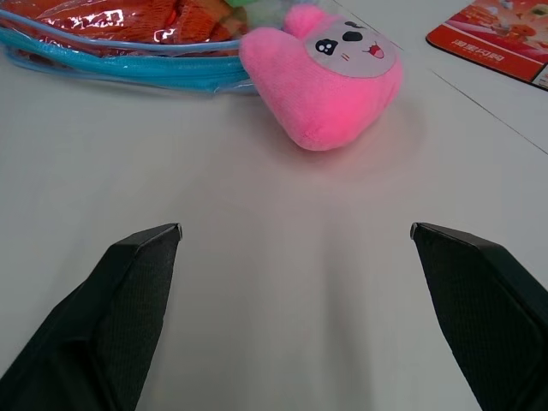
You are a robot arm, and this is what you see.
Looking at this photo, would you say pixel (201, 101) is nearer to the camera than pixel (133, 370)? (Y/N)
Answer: N
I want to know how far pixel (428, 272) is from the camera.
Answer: about 94 millimeters
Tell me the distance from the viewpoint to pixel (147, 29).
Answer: about 240 millimeters
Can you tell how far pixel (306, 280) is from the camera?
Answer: about 168 millimeters
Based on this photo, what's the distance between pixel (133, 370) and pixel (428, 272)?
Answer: about 78 millimeters
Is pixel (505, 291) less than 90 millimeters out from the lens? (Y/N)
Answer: Y
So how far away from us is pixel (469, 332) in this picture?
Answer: about 74 millimeters
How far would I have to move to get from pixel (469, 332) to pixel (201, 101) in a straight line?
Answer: about 232 millimeters
